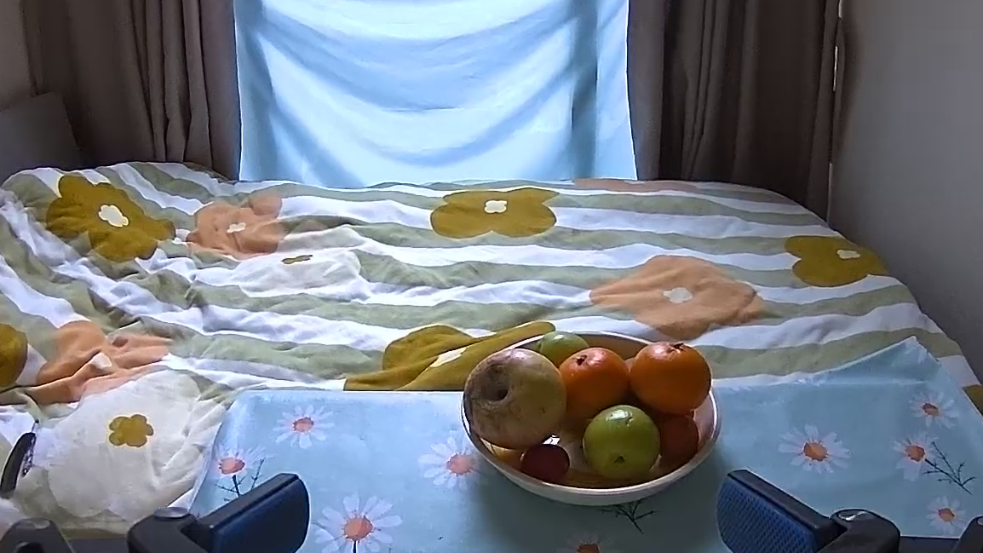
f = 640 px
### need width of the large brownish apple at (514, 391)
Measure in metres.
0.070 m

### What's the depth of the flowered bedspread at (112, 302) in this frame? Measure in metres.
1.026 m

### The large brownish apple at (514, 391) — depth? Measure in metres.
0.427 m

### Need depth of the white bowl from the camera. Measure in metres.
0.402 m

